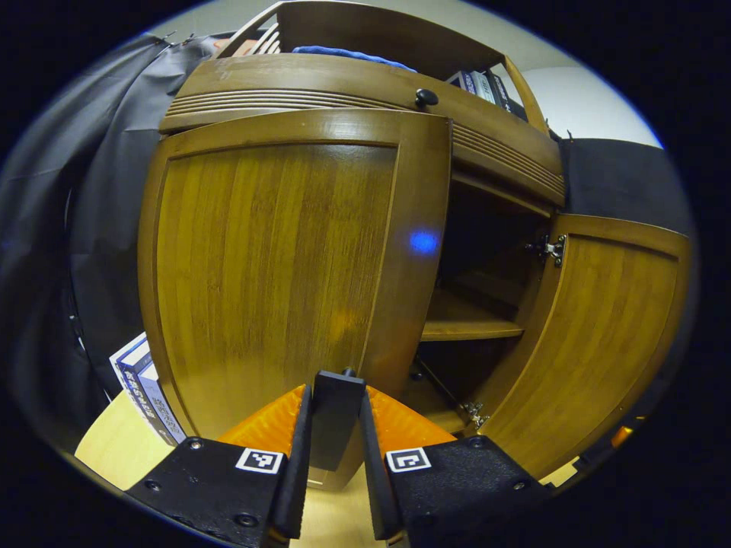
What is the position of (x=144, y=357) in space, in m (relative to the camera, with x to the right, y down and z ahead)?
(-0.319, 0.142, 0.226)

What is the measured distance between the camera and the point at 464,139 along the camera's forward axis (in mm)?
226

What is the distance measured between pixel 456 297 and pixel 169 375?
1.716ft

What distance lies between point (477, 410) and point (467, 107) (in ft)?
1.89

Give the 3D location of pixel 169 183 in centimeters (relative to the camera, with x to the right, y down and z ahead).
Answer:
(-17.6, -9.7, 15.5)

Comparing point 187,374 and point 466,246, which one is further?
point 466,246

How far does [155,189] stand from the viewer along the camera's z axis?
15.4 cm

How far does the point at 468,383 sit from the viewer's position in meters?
0.45

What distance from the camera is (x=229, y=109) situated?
158mm

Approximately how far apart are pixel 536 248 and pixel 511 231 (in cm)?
7.8

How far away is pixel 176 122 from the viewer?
5.62 inches

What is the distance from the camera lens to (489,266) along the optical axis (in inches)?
17.75

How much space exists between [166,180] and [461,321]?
417 millimetres

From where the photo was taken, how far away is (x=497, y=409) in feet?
1.09

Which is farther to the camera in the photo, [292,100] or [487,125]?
[487,125]

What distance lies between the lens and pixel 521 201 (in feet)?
0.90

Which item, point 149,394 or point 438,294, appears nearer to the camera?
point 149,394
